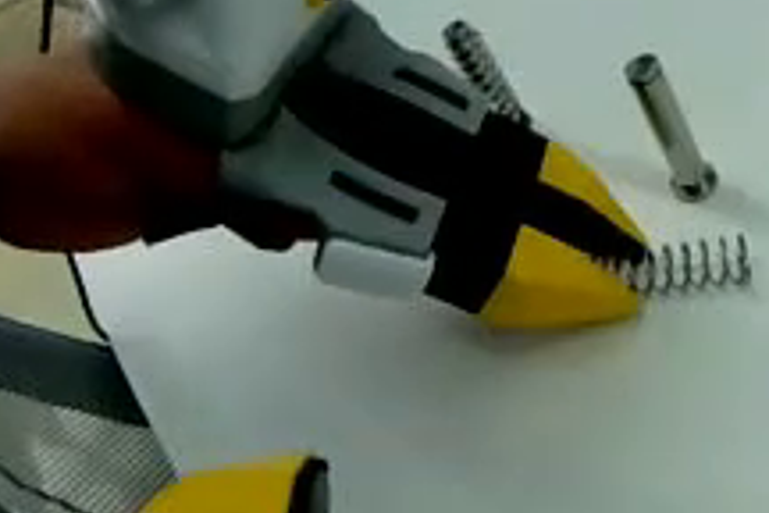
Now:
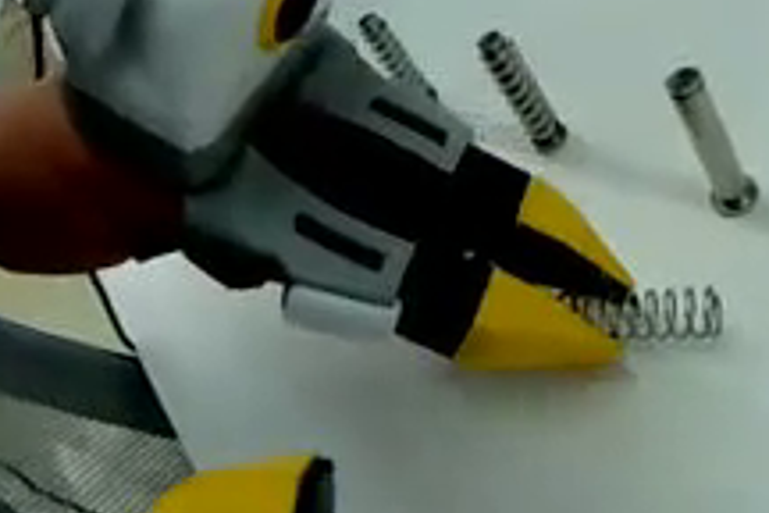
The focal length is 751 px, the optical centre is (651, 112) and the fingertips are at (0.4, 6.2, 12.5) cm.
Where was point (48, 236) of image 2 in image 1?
[59, 207]
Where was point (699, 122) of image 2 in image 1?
[658, 109]
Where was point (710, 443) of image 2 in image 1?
[710, 425]
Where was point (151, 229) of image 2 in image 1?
[177, 194]
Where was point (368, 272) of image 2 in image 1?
[404, 225]
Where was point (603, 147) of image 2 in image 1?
[565, 132]
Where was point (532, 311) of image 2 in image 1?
[558, 265]
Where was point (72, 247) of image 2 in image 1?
[84, 218]
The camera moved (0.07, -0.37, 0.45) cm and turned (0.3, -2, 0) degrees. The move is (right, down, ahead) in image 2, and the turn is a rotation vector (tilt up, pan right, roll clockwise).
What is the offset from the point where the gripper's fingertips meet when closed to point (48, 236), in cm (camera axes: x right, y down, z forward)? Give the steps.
In image 1: (59, 207)
Lens distortion: too large to triangulate
Depth: about 17.4 cm
Right of the camera: about -18.6 cm
Down from the camera: about 3.9 cm
From the fingertips = (right, down, depth) - fingertips = (-18.6, 3.9, 17.4) - (0.4, 6.2, 12.5) = (-19.0, -2.3, 4.9) cm
Is that point where the fingertips would close? no
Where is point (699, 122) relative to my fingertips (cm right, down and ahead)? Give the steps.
In image 1: (658, 109)
Lens distortion: too large to triangulate
Depth: about 23.3 cm
Right of the camera = (x - centre x) * depth / focal length = (699 - 651) * 23.3 / 751 = 1.5 cm
Down from the camera = (y - centre y) * depth / focal length = (122 - 112) * 23.3 / 751 = 0.3 cm
From the fingertips = (right, down, depth) - fingertips = (1.5, 0.3, 23.3) - (0.4, 6.2, 12.5) = (1.1, -5.9, 10.8) cm
Is that point where the fingertips would close? no
